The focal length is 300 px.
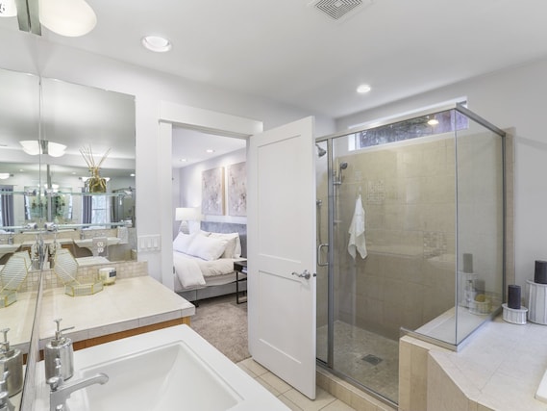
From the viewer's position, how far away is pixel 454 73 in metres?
2.39

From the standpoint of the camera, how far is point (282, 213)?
7.99 ft

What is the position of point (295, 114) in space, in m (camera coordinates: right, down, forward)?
(0.23, -0.96, 3.16)

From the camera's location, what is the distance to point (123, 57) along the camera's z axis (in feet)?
6.80

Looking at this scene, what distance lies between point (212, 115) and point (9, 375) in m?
2.26

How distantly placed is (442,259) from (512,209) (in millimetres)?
626

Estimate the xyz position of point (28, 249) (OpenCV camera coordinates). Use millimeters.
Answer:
(-849, 153, 1034)

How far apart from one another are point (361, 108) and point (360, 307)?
2.07m

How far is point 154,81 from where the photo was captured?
2261 millimetres

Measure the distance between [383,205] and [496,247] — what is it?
3.04 feet

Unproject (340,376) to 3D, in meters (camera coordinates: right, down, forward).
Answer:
(0.52, 1.33, 2.35)

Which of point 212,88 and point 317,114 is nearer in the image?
point 212,88

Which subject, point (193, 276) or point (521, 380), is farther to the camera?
point (193, 276)

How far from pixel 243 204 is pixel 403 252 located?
2.80 meters

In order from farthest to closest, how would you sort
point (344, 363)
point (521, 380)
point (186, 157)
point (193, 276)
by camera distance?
1. point (186, 157)
2. point (193, 276)
3. point (344, 363)
4. point (521, 380)

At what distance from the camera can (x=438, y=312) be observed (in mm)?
2473

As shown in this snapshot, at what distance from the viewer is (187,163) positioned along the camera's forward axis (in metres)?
6.65

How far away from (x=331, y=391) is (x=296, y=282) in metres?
0.87

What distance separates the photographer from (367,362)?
101 inches

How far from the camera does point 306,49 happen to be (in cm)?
202

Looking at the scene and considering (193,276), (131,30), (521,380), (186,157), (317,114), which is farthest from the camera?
(186,157)

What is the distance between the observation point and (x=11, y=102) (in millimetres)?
1028

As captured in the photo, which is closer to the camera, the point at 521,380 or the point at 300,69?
the point at 521,380
